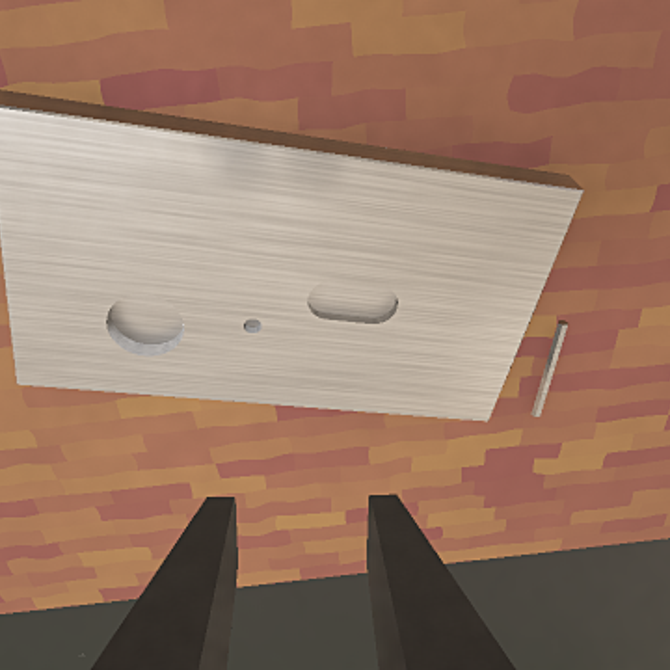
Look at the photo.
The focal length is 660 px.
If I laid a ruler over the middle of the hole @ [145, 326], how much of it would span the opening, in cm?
2.1cm.
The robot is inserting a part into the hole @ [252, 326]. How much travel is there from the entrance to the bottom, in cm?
0.3cm.
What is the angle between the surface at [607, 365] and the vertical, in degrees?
90 deg.
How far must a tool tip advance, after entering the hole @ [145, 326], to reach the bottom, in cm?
0.6cm.
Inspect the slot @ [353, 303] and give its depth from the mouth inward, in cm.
0.3cm.
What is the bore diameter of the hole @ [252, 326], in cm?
0.5cm.
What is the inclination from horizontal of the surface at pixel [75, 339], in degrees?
0 deg.
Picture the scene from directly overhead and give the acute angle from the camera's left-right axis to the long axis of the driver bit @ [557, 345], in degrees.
87 deg.
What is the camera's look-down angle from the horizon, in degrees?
54 deg.
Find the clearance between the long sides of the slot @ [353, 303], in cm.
1.3cm.
